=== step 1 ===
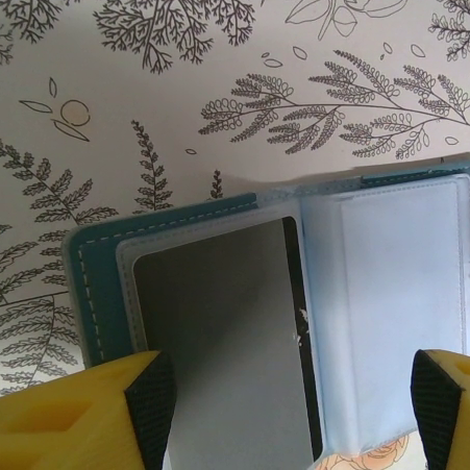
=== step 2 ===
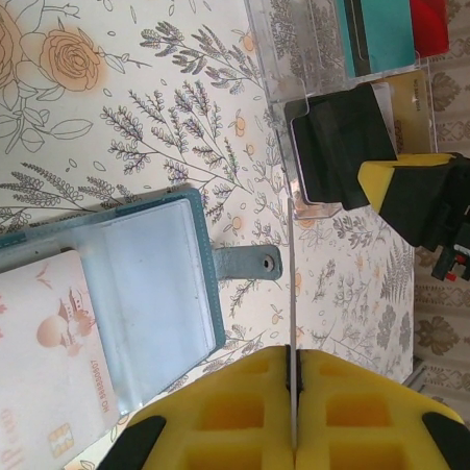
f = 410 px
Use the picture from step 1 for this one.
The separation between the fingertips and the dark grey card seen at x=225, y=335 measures 1 inch.
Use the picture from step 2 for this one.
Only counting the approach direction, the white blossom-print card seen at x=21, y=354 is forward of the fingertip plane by 2 inches.
